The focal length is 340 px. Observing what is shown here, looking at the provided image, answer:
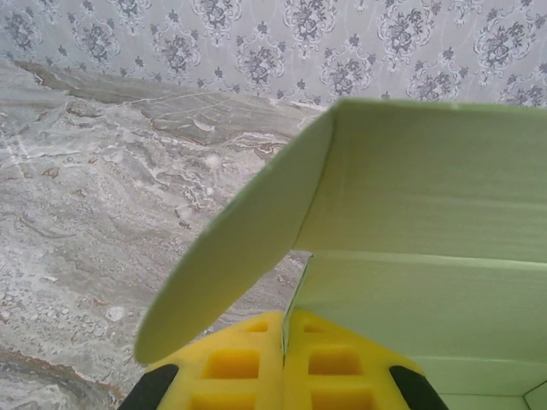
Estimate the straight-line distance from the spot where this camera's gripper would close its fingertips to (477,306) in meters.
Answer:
0.061

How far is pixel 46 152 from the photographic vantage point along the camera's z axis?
31.7 cm

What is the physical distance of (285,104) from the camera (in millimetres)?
441

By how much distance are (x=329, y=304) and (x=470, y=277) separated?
0.130 feet

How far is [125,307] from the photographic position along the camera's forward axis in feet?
0.671

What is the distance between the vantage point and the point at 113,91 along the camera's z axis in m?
0.427

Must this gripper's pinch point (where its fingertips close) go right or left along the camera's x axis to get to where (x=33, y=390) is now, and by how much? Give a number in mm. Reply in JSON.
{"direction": "left", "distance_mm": 124}

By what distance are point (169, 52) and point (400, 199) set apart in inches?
18.79

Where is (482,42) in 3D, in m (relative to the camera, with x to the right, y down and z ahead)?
(0.244, -0.195, 0.395)

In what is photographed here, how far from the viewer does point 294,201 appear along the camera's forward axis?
0.064 metres

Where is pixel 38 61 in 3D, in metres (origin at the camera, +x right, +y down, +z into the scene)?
(-0.358, -0.217, 0.497)

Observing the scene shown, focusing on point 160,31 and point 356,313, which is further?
point 160,31

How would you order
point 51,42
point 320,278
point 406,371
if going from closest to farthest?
point 406,371 → point 320,278 → point 51,42

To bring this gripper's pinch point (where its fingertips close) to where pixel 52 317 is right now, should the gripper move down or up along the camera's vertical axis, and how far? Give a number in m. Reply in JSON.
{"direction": "down", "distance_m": 0.031}

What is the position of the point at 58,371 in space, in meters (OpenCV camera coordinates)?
(-0.115, 0.087, 0.173)

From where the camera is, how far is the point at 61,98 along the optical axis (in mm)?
400

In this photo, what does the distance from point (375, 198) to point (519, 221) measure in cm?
3.3

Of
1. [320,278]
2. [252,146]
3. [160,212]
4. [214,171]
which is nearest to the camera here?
[320,278]

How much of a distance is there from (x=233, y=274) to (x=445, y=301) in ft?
0.225

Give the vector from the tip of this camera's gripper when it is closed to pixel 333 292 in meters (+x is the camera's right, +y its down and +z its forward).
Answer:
(0.015, -0.010, 0.003)

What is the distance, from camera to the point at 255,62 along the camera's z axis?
17.74 inches

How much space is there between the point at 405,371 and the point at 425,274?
34mm

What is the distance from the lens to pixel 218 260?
0.202ft

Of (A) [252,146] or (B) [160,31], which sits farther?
(B) [160,31]

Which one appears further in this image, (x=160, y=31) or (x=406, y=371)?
(x=160, y=31)

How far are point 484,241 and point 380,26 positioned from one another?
0.402 m

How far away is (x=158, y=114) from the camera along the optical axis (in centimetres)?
39.1
